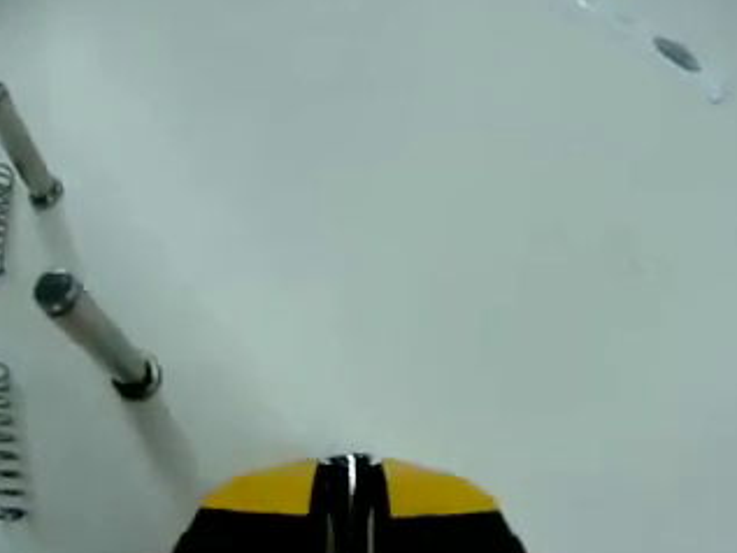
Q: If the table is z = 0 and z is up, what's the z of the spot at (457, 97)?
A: Its height is 0 centimeters.
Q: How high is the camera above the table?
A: The camera is at 14 centimeters.
